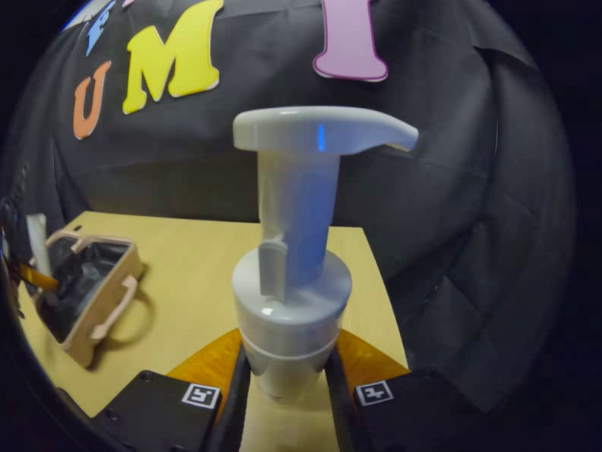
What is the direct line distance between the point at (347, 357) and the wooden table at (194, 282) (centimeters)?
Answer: 41.0 centimeters
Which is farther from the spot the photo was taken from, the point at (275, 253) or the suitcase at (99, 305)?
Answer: the suitcase at (99, 305)
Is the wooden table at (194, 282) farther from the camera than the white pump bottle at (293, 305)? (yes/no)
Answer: yes
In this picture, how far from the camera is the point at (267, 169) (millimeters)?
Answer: 63 millimeters
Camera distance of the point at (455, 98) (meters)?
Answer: 0.451 meters
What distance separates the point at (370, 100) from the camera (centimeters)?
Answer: 48.8 centimeters
